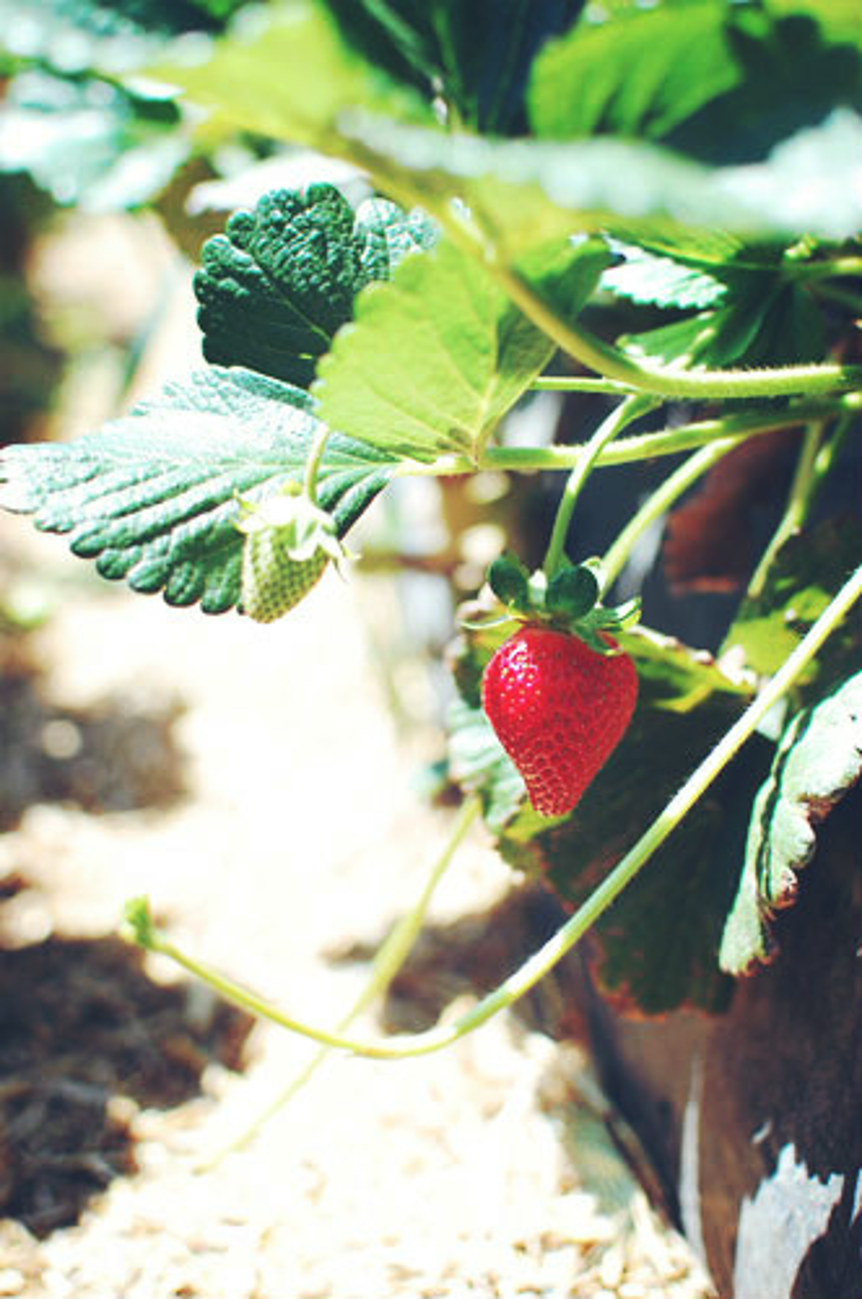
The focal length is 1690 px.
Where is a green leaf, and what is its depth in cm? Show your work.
Pixel: (616, 817)
Opposite edges: (471, 609), (715, 1004)
Span in pixels = sqrt((715 - 471)**2 + (1004 - 609)**2) = 464 px
True span ~ 9.4 cm
Depth = focal length * true span / span in pixels = 1690 * 9.4 / 464 = 34.2 cm
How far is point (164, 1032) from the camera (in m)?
0.459
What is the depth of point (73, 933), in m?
0.495
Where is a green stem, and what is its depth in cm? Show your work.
Pixel: (377, 975)
Opposite edges: (211, 1167), (481, 804)
Span in pixels = sqrt((481 - 211)**2 + (1167 - 804)**2) = 452 px
True span ~ 10.3 cm
Depth = focal length * true span / span in pixels = 1690 * 10.3 / 452 = 38.5 cm
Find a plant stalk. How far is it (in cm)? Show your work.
Pixel: (585, 471)
Opposite edges: (543, 570), (629, 398)
Span in pixels = sqrt((629 - 543)**2 + (570 - 398)**2) = 192 px
True span ~ 3.4 cm
Depth = focal length * true span / span in pixels = 1690 * 3.4 / 192 = 29.9 cm
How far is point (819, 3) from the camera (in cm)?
22.8
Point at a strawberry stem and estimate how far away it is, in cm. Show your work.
Pixel: (800, 494)
Opposite edges: (751, 598), (845, 416)
Span in pixels = sqrt((845 - 751)**2 + (598 - 416)**2) = 205 px
True span ~ 4.3 cm
Depth = focal length * true span / span in pixels = 1690 * 4.3 / 205 = 35.4 cm
